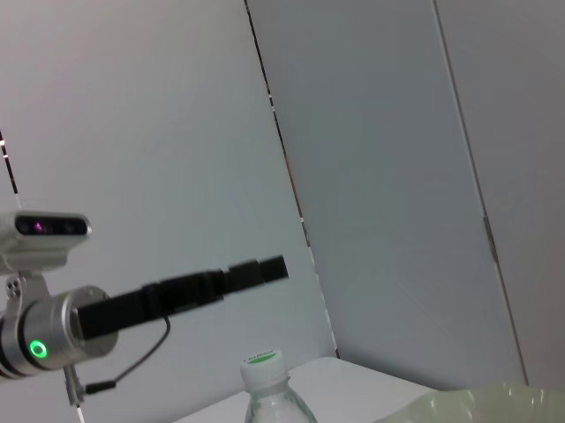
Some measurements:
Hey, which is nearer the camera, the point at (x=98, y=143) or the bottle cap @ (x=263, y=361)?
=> the bottle cap @ (x=263, y=361)
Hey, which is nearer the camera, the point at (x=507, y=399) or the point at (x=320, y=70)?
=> the point at (x=507, y=399)
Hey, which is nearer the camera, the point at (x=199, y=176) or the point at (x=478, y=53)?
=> the point at (x=478, y=53)
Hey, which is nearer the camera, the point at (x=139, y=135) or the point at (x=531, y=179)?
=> the point at (x=531, y=179)
